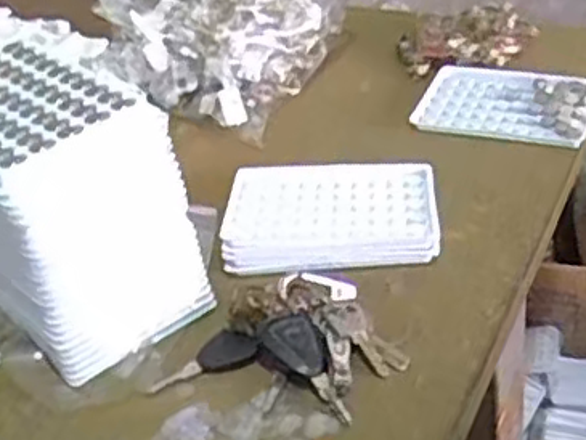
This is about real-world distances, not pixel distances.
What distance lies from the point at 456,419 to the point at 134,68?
0.43 metres

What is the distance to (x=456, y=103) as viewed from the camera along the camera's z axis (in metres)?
0.70

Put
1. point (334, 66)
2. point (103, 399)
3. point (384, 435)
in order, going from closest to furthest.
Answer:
point (384, 435) → point (103, 399) → point (334, 66)

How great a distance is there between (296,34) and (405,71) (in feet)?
0.34

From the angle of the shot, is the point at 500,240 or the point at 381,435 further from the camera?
the point at 500,240

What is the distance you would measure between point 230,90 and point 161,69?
0.06m

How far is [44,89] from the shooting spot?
505 mm

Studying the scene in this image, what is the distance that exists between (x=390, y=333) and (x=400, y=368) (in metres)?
0.03

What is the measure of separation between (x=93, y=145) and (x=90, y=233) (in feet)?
0.15

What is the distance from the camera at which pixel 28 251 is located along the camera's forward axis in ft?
1.50

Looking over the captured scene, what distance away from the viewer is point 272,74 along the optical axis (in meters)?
0.76

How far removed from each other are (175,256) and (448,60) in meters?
0.34

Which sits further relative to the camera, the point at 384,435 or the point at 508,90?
the point at 508,90

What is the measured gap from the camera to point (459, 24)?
0.84m

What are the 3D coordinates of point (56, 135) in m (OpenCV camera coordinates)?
(-0.116, -0.041, 0.465)

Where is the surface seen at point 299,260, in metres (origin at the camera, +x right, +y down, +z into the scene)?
(0.004, 0.024, 0.553)

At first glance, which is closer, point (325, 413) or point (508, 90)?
point (325, 413)

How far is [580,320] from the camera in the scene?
115.0 cm

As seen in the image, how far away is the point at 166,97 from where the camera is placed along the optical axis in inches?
29.84

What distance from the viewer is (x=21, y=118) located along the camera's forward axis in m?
0.48

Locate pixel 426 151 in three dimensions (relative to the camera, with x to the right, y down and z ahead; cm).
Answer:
(9.7, -5.0, 66.5)

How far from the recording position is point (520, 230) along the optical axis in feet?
1.85

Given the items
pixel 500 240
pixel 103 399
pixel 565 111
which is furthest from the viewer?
pixel 565 111
